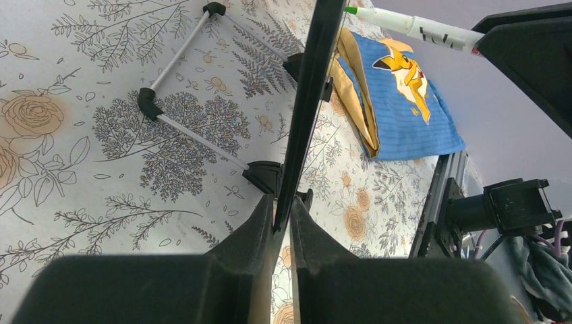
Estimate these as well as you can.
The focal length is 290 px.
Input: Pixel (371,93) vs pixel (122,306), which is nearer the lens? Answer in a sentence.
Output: Depth-wise, of pixel (371,93) and pixel (122,306), the nearer is pixel (122,306).
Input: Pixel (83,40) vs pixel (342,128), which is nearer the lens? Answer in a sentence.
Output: Depth-wise, of pixel (83,40) and pixel (342,128), the nearer is pixel (83,40).
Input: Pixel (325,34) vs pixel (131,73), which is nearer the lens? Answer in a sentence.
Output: Depth-wise, of pixel (325,34) and pixel (131,73), the nearer is pixel (325,34).
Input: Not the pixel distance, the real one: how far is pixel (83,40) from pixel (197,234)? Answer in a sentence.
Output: The estimated distance from pixel (197,234) to pixel (83,40) is 16.1 centimetres.
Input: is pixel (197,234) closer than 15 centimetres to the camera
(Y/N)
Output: N.
